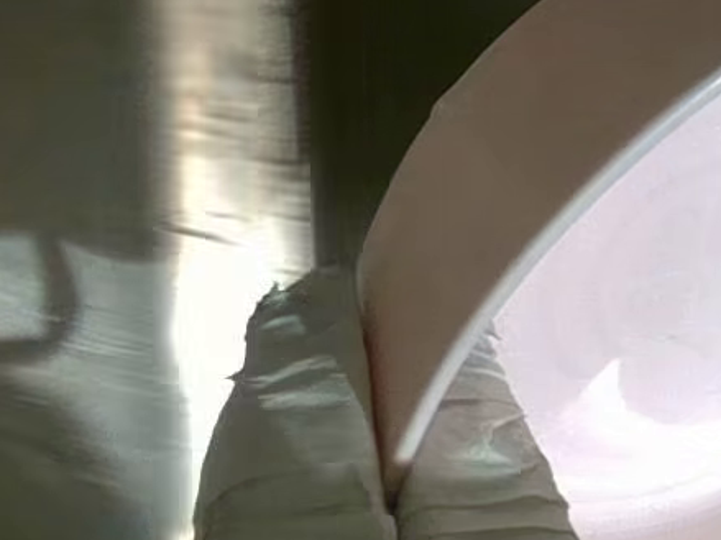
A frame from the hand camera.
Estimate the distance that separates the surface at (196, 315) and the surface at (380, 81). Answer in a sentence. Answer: That's roughly 11.9 centimeters.
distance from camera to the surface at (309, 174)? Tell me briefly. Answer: Approximately 42.0 centimeters.
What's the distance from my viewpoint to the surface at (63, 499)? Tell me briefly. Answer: About 39.6 centimeters.
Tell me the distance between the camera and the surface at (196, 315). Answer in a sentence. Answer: The camera is 42.1 centimeters from the surface at (196, 315).
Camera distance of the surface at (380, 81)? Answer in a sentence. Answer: The depth is 37.8 centimeters.
